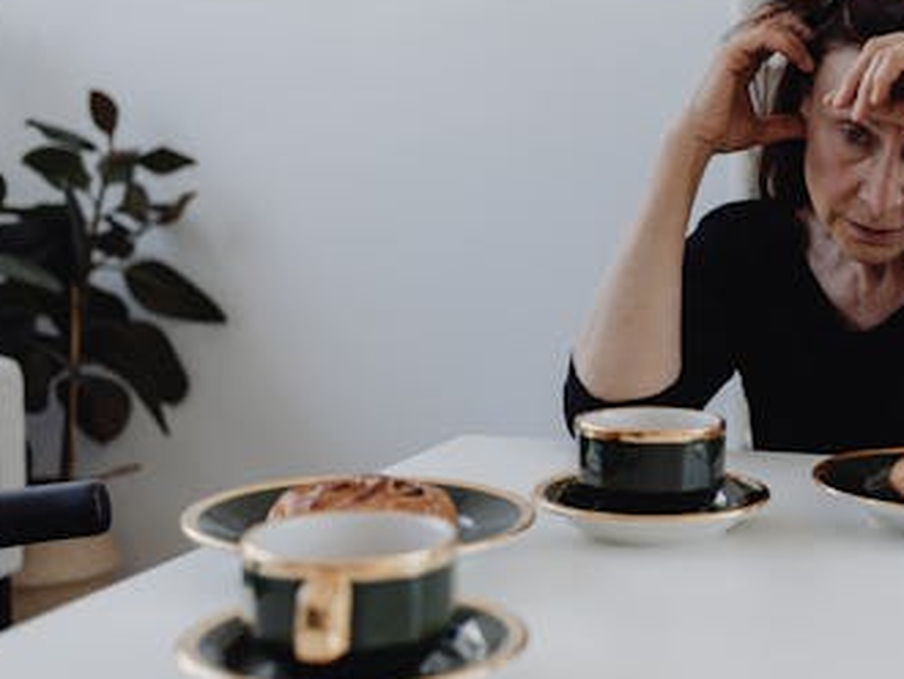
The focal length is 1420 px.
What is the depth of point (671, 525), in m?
0.831
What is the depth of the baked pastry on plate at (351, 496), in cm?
77.1
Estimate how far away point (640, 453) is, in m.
0.851
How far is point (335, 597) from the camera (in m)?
0.538
